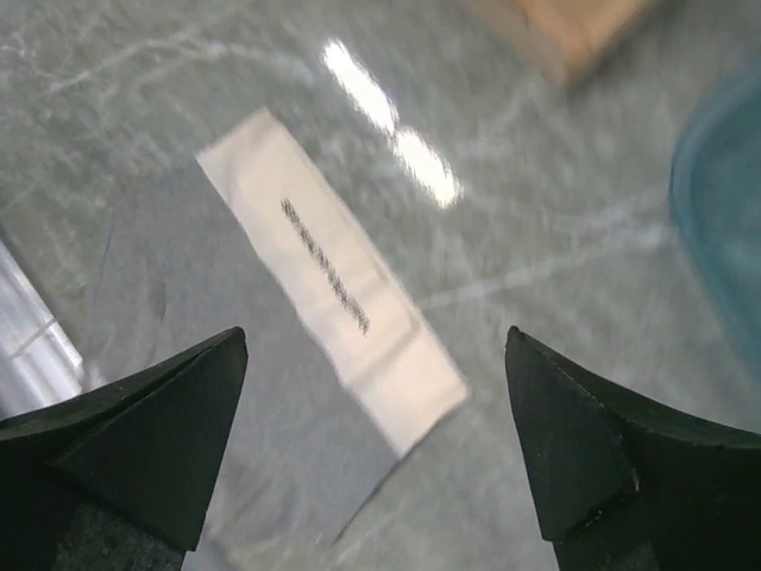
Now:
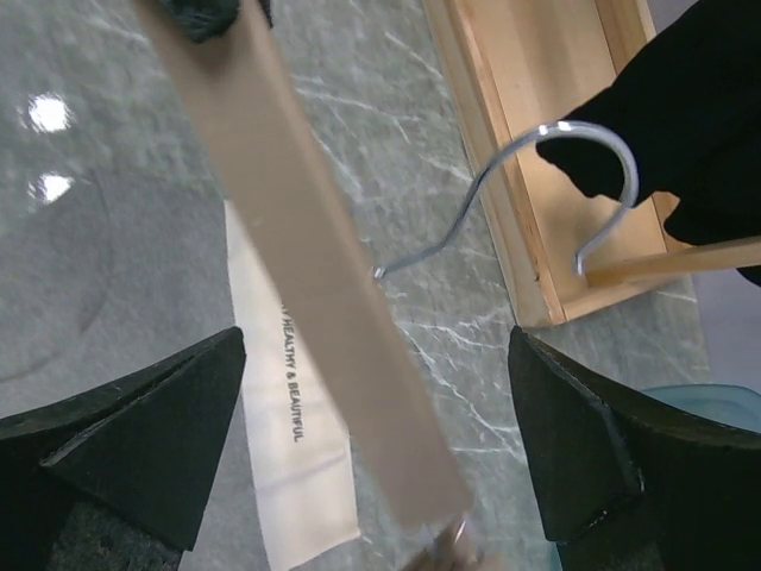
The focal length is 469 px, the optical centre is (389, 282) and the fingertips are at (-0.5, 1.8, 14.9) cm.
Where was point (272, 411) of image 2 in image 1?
[330, 315]
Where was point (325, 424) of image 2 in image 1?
[384, 305]
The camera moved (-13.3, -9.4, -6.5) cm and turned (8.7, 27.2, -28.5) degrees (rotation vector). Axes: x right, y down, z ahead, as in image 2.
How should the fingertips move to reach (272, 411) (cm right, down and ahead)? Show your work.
Same point in image 1: (330, 315)
Lens distortion: small
Corrected for the turn = (330, 315) rotated by (-8.7, -27.2, 28.5) degrees = (43, 297)
Disparity in x = 43 - 272 = -229 px
Pixels from centre = 43 - 389 = -346 px
Depth = (focal length * move right - pixels from centre * move ahead) / disparity = (469 * (-13.3) - (-346) * (-6.5)) / (-229) = (-6237.7 - 2249) / (-229) = -8486.7 / (-229) = 37.1 cm
Right of the camera = (x - centre x) * depth / focal length = (272 - 389) * 37.1 / 469 = -9.3 cm
Down from the camera = (y - centre y) * depth / focal length = (411 - 282) * 37.1 / 469 = 10.2 cm
From the fingertips = (right, down, depth) - fingertips = (-9.3, 10.2, 37.1) - (-0.5, 1.8, 14.9) = (-8.8, 8.4, 22.2) cm
Is that point where the fingertips would close? no
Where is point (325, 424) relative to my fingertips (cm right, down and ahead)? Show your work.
Same point in image 1: (384, 305)
Lens distortion: small
Corrected for the turn = (384, 305) rotated by (-8.7, -27.2, 28.5) degrees = (117, 317)
Disparity in x = 117 - 325 = -208 px
Pixels from centre = 117 - 389 = -272 px
Depth = (focal length * move right - pixels from centre * move ahead) / disparity = (469 * (-13.3) - (-272) * (-6.5)) / (-208) = (-6237.7 - 1768) / (-208) = -8005.7 / (-208) = 38.5 cm
Right of the camera = (x - centre x) * depth / focal length = (325 - 389) * 38.5 / 469 = -5.3 cm
Down from the camera = (y - centre y) * depth / focal length = (424 - 282) * 38.5 / 469 = 11.7 cm
From the fingertips = (right, down, depth) - fingertips = (-5.3, 11.7, 38.5) - (-0.5, 1.8, 14.9) = (-4.8, 9.9, 23.6) cm
Is that point where the fingertips would close? no
